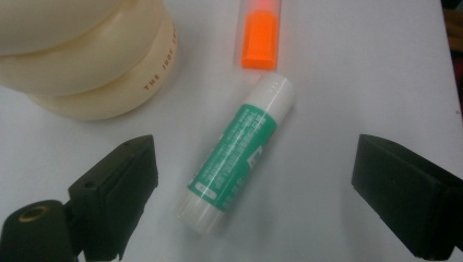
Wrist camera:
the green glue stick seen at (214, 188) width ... 24 millimetres
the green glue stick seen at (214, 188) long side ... 101 millimetres
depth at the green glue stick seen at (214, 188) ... 122 millimetres
